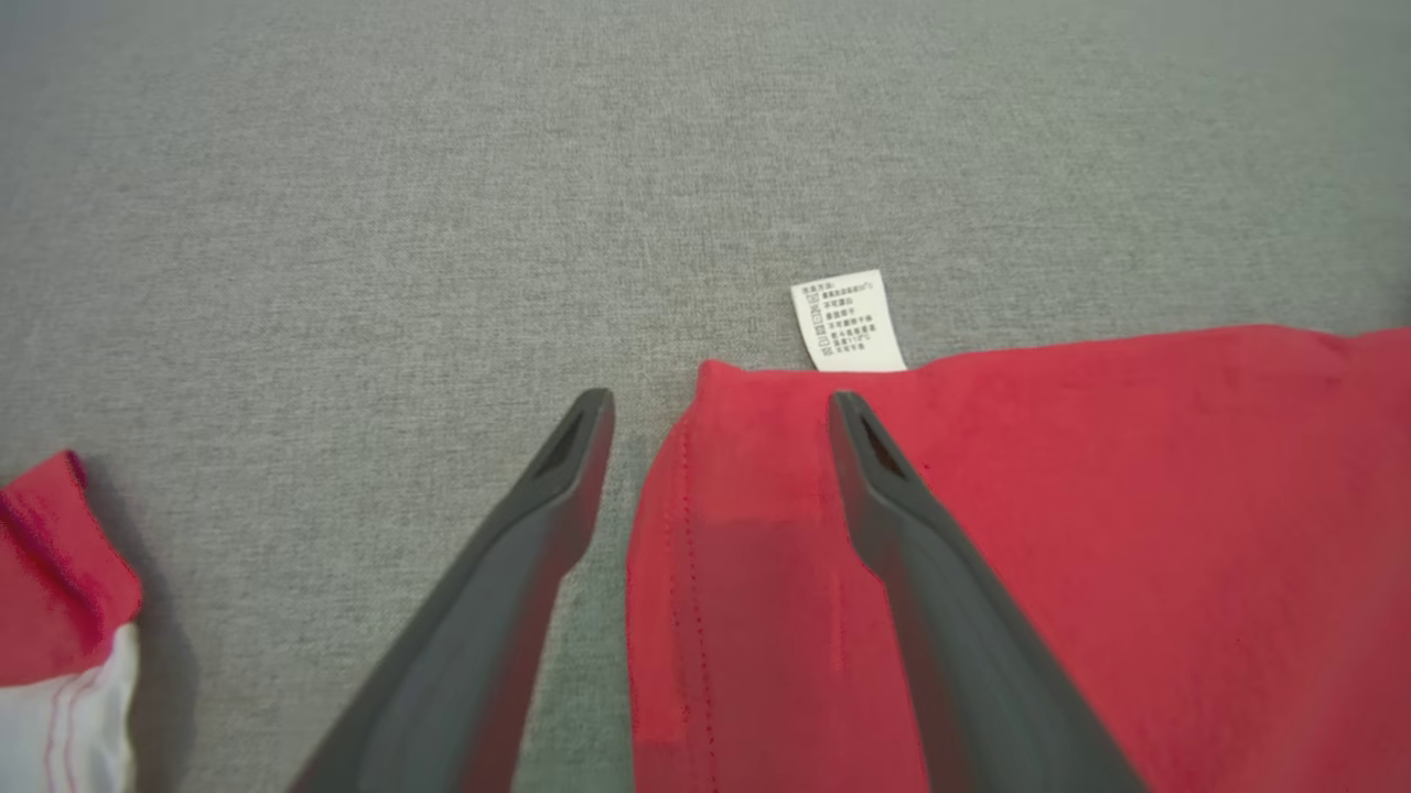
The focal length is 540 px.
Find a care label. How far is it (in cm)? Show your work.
Position in the image: (846, 319)
Endpoints: (803, 339), (890, 315)
Size in the image = sqrt((890 - 803)**2 + (339 - 315)**2) = 90 px
True size ~ 2.6 cm
Depth = focal length * true size / size in the image = 540 * 2.6 / 90 = 15.6 cm
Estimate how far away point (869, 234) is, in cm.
15.9
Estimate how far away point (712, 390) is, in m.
0.138
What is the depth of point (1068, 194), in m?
0.169
